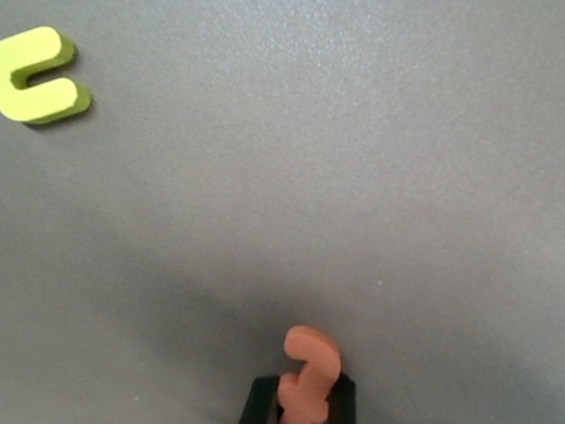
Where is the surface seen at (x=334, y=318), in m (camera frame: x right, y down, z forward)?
(0.015, 0.031, 0.154)

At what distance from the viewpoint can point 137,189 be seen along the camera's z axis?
159mm

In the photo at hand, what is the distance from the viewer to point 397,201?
0.489ft

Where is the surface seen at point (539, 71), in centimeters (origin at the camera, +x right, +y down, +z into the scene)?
(7.2, -3.9, 14.1)

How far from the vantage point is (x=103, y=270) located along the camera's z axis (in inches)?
6.39

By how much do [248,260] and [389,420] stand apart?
2.50 inches

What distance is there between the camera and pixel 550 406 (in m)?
0.147

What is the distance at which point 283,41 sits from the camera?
15.0 cm

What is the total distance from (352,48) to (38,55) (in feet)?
0.278

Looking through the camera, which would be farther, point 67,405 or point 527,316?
point 67,405

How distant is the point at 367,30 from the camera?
0.480ft

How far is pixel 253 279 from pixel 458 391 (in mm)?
69

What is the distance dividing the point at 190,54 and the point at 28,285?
0.084m

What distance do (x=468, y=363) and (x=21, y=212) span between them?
0.455 feet

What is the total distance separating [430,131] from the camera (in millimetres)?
146

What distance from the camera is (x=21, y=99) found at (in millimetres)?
152

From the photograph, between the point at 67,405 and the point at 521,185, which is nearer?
the point at 521,185

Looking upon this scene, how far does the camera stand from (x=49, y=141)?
0.528ft

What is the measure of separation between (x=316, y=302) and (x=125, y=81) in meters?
0.084

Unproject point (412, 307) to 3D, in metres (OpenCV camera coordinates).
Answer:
(0.038, 0.028, 0.151)
